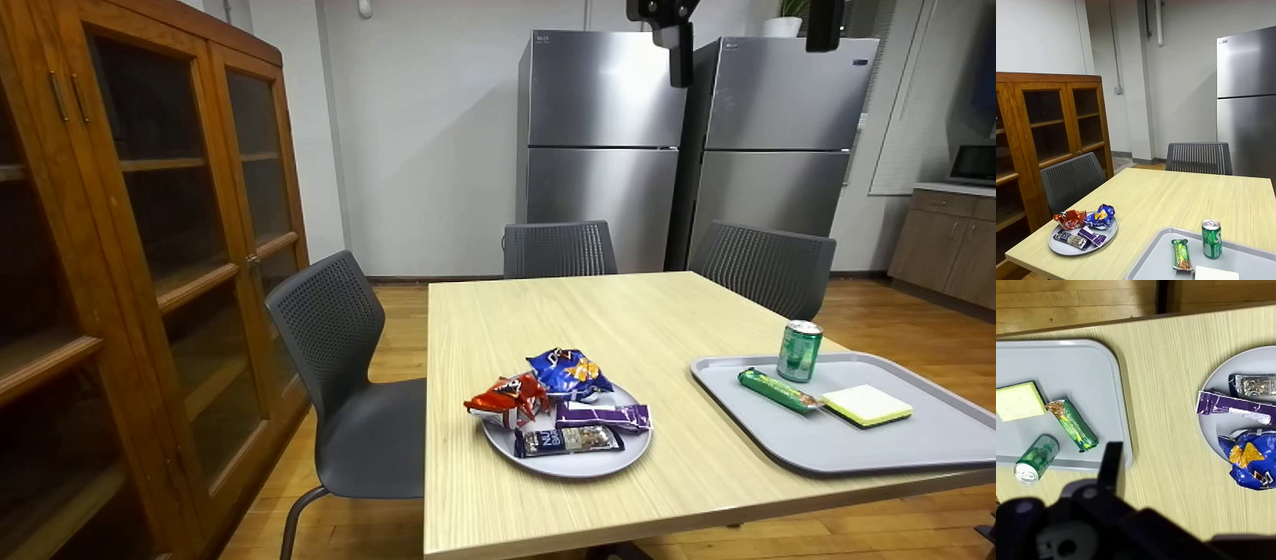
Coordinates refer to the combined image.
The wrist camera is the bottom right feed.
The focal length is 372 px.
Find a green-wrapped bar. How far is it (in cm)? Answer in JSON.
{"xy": [1073, 423], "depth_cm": 75.0}
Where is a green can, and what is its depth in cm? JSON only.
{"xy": [1036, 457], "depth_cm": 75.3}
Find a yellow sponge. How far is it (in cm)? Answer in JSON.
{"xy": [1017, 401], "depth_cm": 76.1}
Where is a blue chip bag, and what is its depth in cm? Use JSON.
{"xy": [1258, 459], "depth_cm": 65.0}
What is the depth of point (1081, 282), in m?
1.37
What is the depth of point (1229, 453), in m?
0.67
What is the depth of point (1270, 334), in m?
0.60
